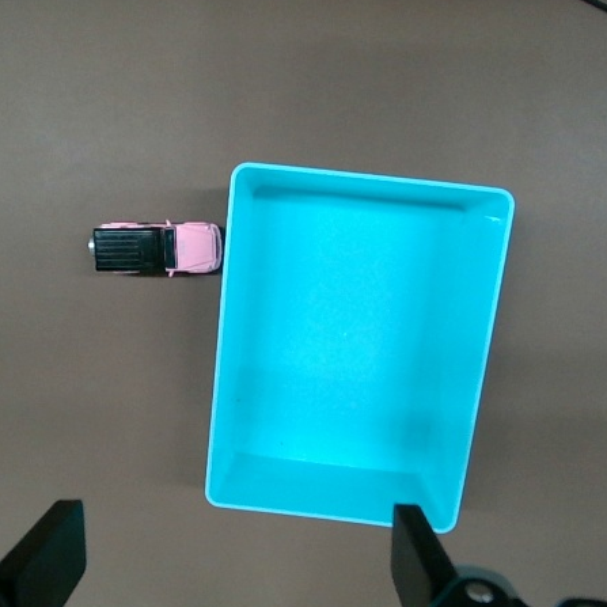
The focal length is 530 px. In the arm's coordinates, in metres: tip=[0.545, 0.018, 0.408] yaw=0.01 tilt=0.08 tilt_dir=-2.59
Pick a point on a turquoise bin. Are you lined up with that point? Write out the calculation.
Turquoise bin: pixel (363, 277)
Where the gripper would land: (288, 320)
Error right in the image ≈ 0.078 m
Error up in the image ≈ 0.045 m
Image right, in the arm's axes = (cos(yaw), sin(yaw)) = (cos(0.01), sin(0.01)) = (1.000, 0.010)
Image up, in the arm's axes = (-sin(yaw), cos(yaw)) = (-0.010, 1.000)
Move = error right · image right + error up · image up = 0.078 · (1.000, 0.010) + 0.045 · (-0.010, 1.000) = (0.078, 0.046) m
New position = tip + move = (0.545, 0.018) + (0.078, 0.046) = (0.623, 0.064) m
Length of the move = √(0.078² + 0.046²) = 0.091 m
Lined up (within 0.02 m)? 0.091 ≥ 0.02, so no
